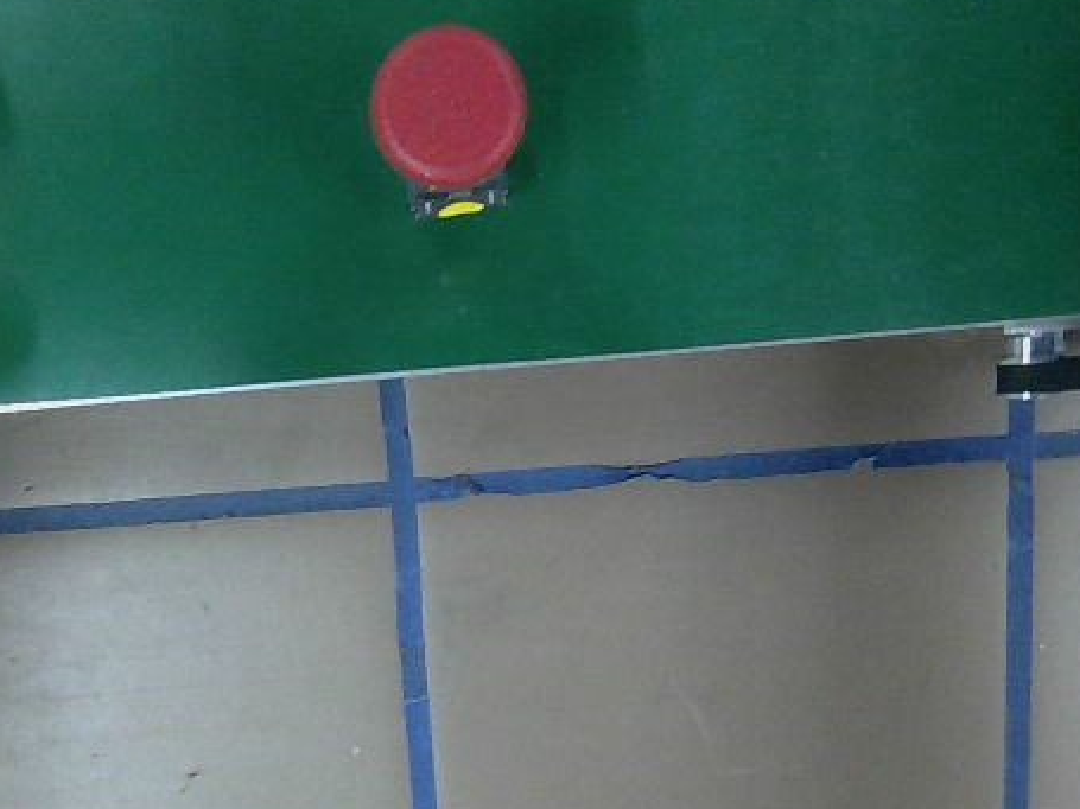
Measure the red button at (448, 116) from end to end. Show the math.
Actual size ≈ 4.2 cm
Edges: (448, 27), (448, 188)
Size in pixels = 188 - 27 = 161 px
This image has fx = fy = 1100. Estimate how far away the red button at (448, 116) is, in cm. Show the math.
Distance = focal length × actual size / size in pixels = 1100 × 4.2 / 161 = 28.7 cm
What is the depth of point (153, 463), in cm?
43.4
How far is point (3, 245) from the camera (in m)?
0.349
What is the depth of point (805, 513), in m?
0.432
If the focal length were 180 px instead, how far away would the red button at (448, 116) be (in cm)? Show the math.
Distance = focal length × actual size / size in pixels = 180 × 4.2 / 161 = 4.7 cm
